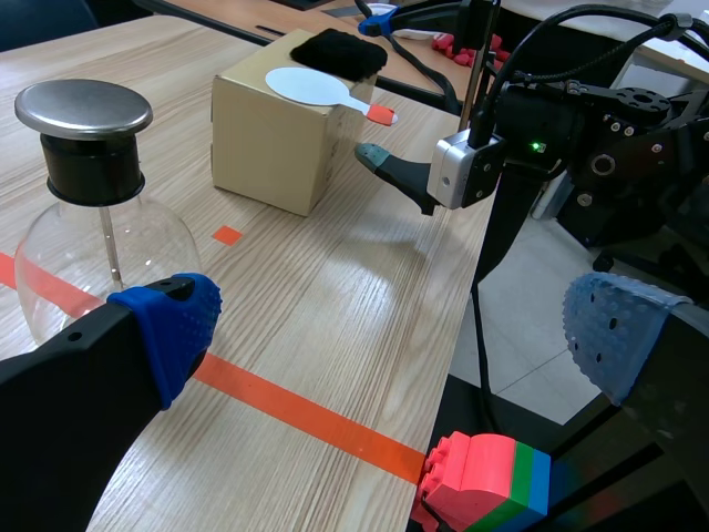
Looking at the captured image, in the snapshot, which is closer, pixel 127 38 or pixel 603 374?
pixel 603 374

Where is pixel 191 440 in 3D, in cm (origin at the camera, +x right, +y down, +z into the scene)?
(-9.3, 9.3, 24.1)

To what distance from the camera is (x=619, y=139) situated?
0.297 m

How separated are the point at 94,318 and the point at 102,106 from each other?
5.52 inches

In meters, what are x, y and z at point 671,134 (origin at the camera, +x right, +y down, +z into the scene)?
(0.201, -0.090, 0.275)

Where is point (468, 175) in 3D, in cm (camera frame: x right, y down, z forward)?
(6.8, -6.1, 26.9)

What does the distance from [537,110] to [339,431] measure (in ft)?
0.839

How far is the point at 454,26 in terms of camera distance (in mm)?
290

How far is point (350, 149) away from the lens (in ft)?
1.590

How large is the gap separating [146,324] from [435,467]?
0.658 feet

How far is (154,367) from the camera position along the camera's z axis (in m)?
0.090

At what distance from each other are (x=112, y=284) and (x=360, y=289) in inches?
7.31

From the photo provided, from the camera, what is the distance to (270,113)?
34.8 centimetres

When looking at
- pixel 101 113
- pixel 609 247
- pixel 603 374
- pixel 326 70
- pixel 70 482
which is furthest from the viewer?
pixel 609 247

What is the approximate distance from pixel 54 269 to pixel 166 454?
11.2 cm

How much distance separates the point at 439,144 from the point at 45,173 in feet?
1.099

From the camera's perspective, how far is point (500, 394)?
1.235 m

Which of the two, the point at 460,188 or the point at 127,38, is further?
the point at 127,38

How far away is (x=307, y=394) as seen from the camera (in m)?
0.277

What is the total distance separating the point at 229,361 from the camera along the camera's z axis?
28.1 centimetres

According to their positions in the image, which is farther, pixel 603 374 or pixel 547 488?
pixel 547 488

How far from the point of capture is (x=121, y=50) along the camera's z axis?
1.854 feet

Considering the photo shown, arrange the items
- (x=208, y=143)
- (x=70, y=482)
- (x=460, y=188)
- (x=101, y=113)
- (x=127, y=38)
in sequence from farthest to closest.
1. (x=127, y=38)
2. (x=208, y=143)
3. (x=460, y=188)
4. (x=101, y=113)
5. (x=70, y=482)
